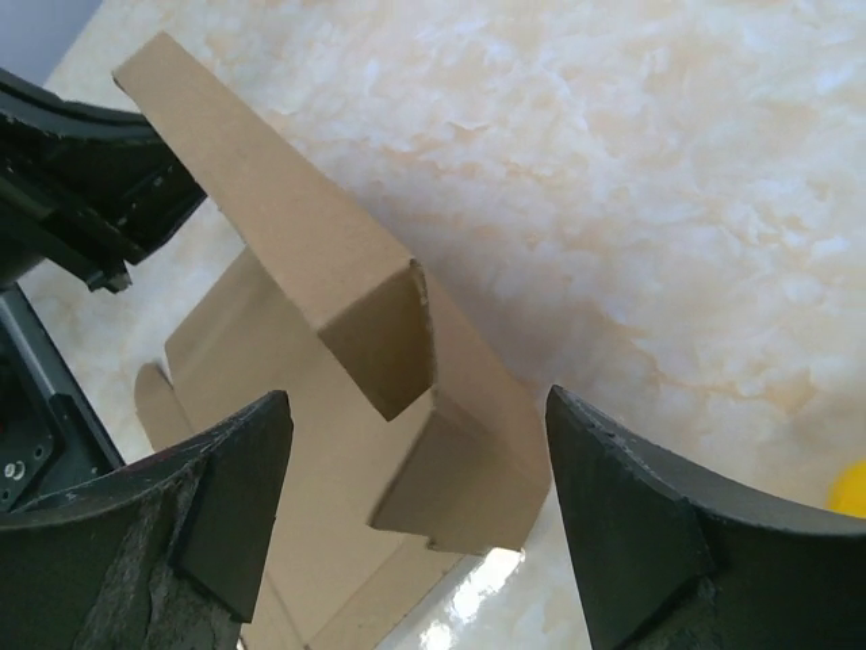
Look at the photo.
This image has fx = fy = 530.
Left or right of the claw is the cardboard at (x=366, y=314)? left
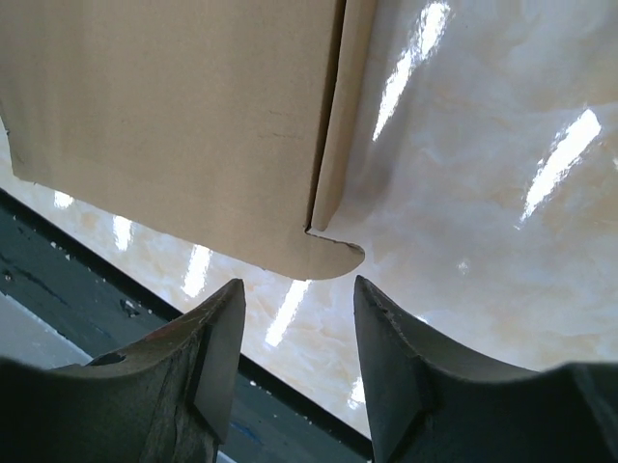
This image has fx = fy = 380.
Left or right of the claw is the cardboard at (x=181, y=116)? left
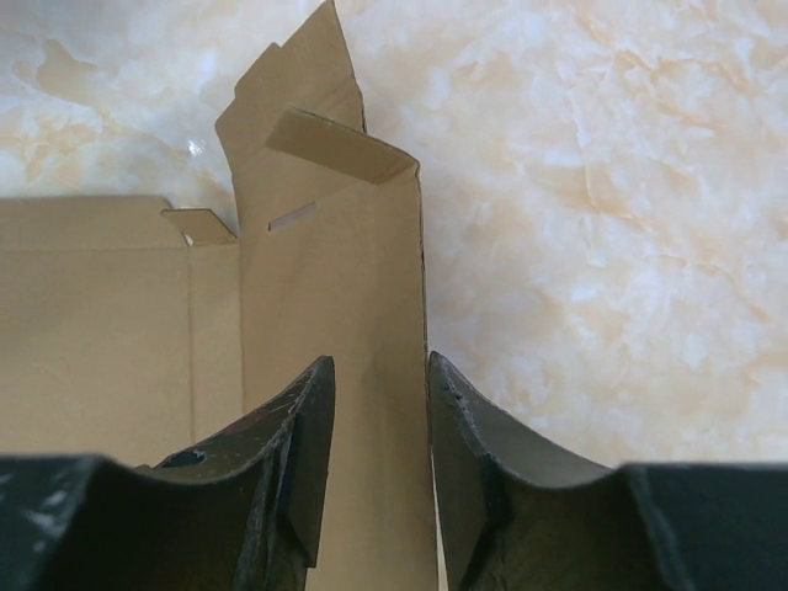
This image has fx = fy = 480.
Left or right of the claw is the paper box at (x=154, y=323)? left
